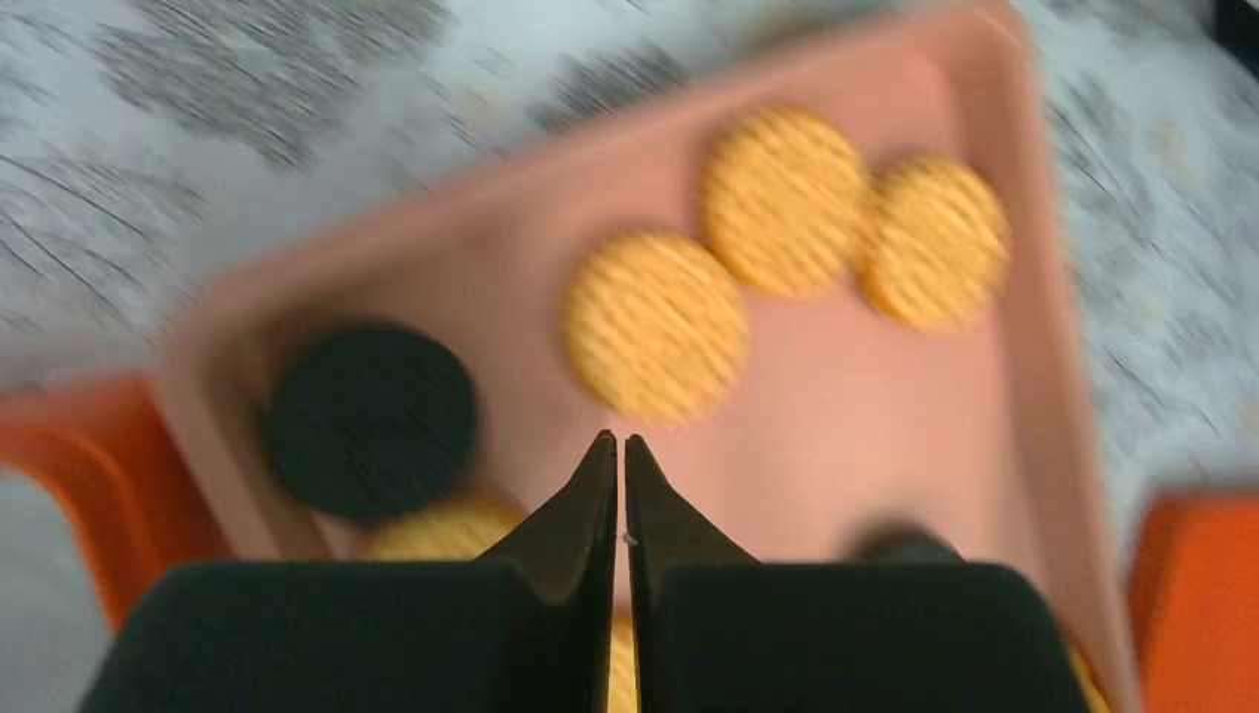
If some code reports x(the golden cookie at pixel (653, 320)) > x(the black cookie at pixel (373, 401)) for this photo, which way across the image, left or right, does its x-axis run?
right

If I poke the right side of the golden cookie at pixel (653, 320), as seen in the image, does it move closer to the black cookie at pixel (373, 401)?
yes

